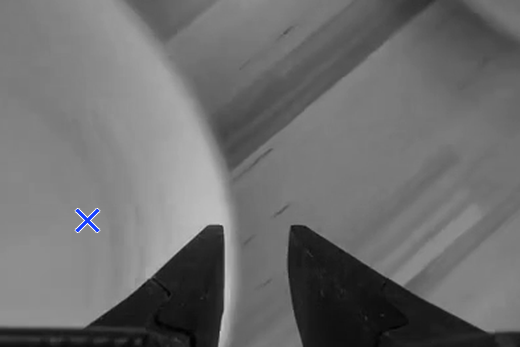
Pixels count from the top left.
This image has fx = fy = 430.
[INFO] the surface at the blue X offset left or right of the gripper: Left: 52 mm.
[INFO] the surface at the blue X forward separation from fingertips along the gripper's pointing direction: 23 mm.
